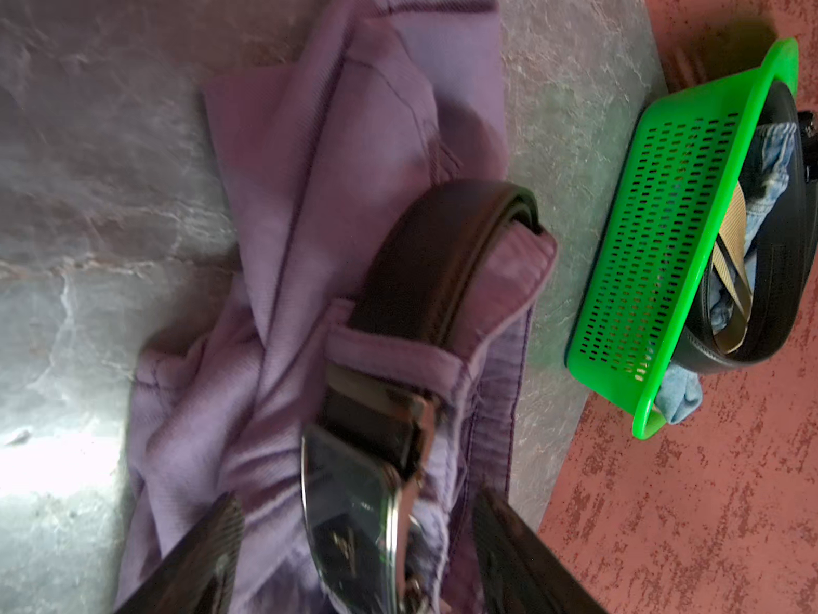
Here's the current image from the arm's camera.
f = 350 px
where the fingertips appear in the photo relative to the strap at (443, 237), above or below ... below
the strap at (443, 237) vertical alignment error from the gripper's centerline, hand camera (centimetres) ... 5.4 up
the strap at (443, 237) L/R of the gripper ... right
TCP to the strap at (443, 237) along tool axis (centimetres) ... 5.8
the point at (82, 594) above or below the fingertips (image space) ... below
